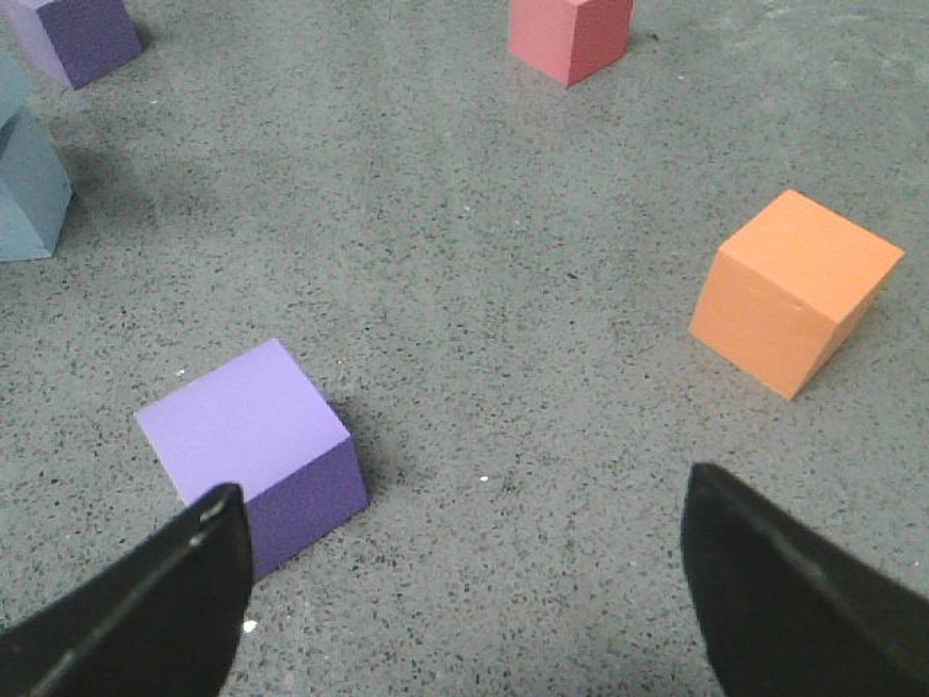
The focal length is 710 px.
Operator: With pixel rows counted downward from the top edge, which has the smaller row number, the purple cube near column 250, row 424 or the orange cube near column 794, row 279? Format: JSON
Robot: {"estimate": "the orange cube"}
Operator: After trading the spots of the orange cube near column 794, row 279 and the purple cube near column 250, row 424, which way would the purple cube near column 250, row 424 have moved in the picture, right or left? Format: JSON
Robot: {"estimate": "right"}
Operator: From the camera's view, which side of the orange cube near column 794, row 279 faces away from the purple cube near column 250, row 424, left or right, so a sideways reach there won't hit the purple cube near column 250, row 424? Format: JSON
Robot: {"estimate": "right"}
